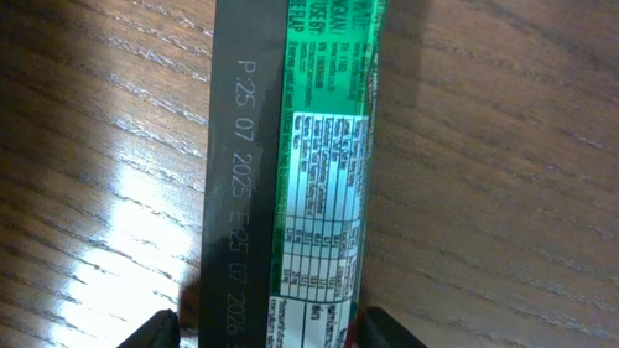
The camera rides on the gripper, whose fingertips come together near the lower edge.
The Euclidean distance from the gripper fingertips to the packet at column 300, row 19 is 70 millimeters.
